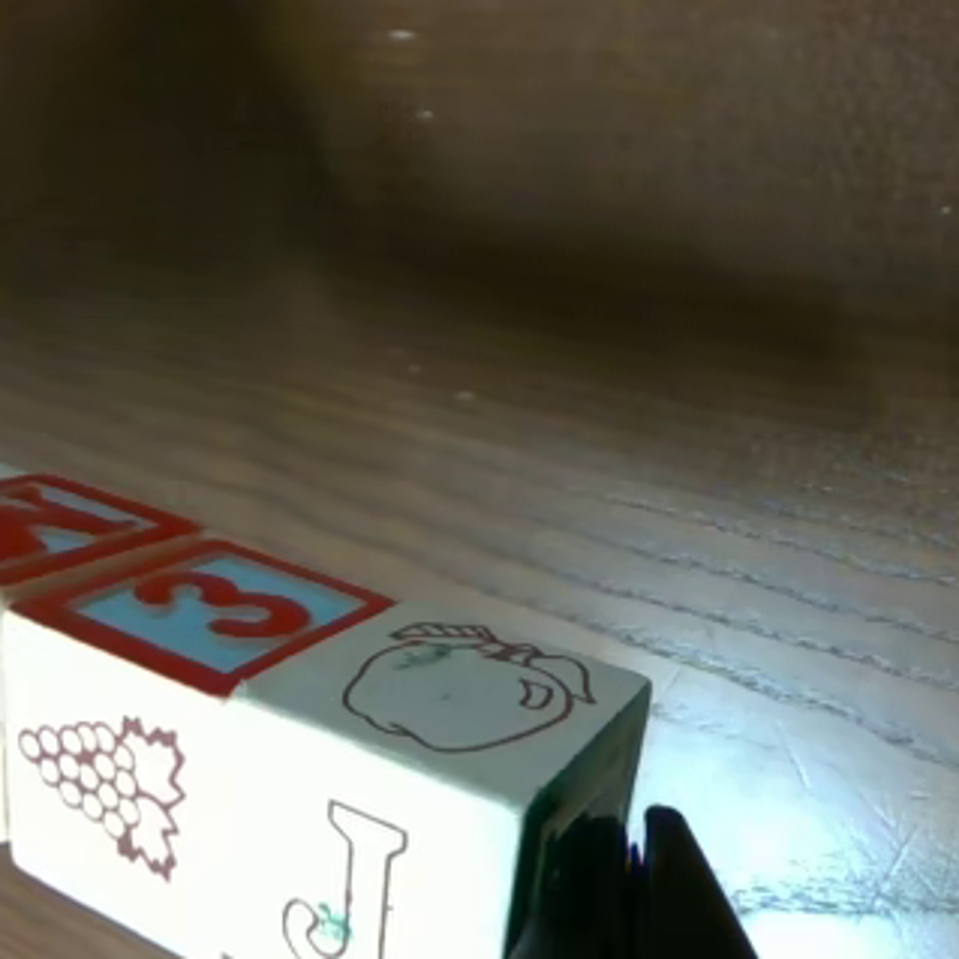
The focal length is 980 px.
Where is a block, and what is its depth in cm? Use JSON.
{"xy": [133, 644], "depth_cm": 9.9}
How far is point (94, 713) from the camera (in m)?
0.098
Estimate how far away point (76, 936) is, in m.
0.268
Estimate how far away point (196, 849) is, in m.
0.095
